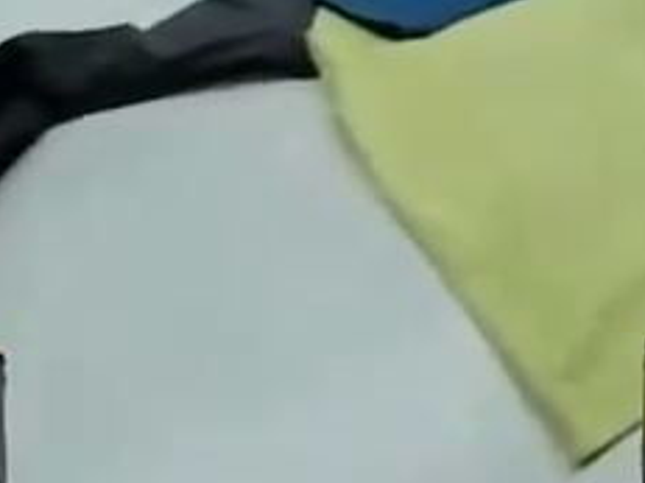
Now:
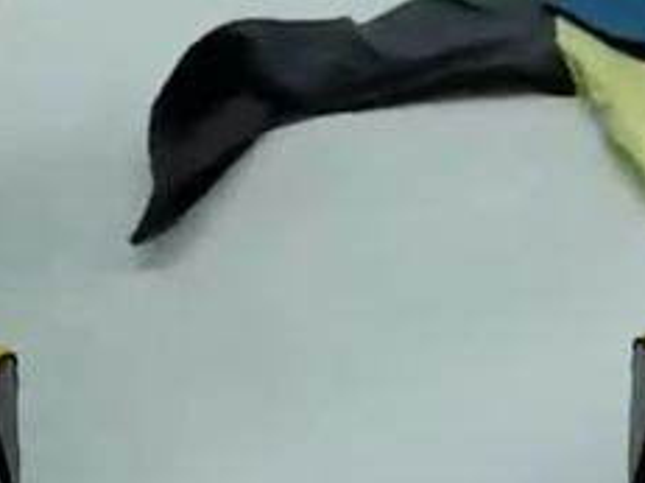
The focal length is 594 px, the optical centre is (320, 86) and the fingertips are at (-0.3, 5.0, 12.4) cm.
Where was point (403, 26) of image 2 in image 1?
[179, 28]
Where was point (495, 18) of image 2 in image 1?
[261, 13]
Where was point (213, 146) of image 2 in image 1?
out of view
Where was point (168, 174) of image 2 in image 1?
out of view
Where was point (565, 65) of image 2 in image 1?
[307, 51]
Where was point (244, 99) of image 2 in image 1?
[22, 102]
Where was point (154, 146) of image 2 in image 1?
out of view
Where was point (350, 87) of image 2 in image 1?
[115, 86]
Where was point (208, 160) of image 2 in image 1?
out of view
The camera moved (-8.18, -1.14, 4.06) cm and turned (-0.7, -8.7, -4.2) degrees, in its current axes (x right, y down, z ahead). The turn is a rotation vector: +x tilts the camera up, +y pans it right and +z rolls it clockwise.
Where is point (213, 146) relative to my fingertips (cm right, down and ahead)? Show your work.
Same point in image 1: out of view, so can't triangulate
Depth by eye ≈ 27.0 cm
Right of the camera = (x - centre x) * depth / focal length = (213 - 320) * 27.0 / 594 = -4.9 cm
Down from the camera = (y - centre y) * depth / focal length = (146 - 86) * 27.0 / 594 = 2.7 cm
Offset = (right, down, depth) - fingertips = (-4.9, 2.7, 27.0) - (-0.3, 5.0, 12.4) = (-4.6, -2.3, 14.6) cm
Would closing now pinch that exact spot? no
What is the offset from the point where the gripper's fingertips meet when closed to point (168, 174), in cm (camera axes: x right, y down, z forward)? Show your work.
Same point in image 1: out of view, so can't triangulate
Depth by eye ≈ 25.0 cm
Right of the camera ≈ -6.6 cm
Down from the camera ≈ 3.8 cm
Offset = (right, down, depth) - fingertips = (-6.6, 3.8, 25.0) - (-0.3, 5.0, 12.4) = (-6.3, -1.2, 12.6) cm
Would closing now pinch that exact spot? no
